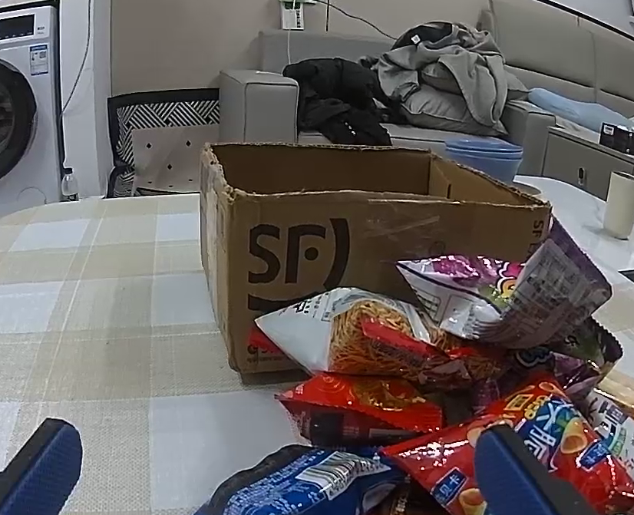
depth reading for the grey sofa at pixel <263, 107> = 1.50 metres
depth reading for the spot at <355, 512> = 0.17 metres
depth reading for the spot at <136, 188> = 1.96 metres
depth reading for the spot at <145, 149> = 2.14 metres
depth reading for the spot at <488, 397> = 0.20 metres
depth reading for the spot at <37, 28> = 1.31 metres
